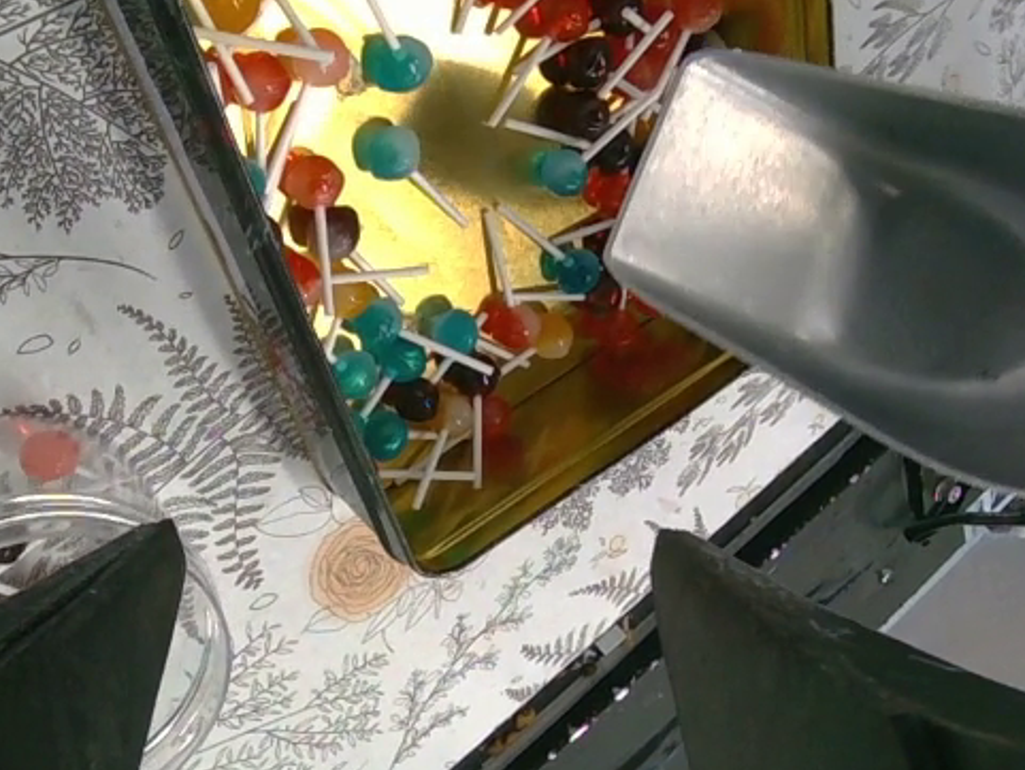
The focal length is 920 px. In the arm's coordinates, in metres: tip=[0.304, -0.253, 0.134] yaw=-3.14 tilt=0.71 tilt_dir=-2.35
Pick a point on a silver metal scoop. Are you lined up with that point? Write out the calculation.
Silver metal scoop: at (960, 259)
Where the gripper would land, going straight down: (175, 354)
Error right in the picture: about 0.159 m
Error up in the picture: about 0.030 m
Picture right, in the arm's axes = (cos(yaw), sin(yaw)) = (cos(-3.14), sin(-3.14)) = (-1.000, -0.002)
Picture up, in the arm's axes = (-sin(yaw), cos(yaw)) = (0.002, -1.000)
Move = error right * picture right + error up * picture up = 0.159 * (-1.000, -0.002) + 0.030 * (0.002, -1.000) = (-0.159, -0.030) m
New position = tip + move = (0.304, -0.253) + (-0.159, -0.030) = (0.145, -0.283) m
Distance to move = sqrt((-0.159)^2 + (-0.030)^2) = 0.162 m
Lined up (within 0.02 m)? 0.162 >= 0.02, so no
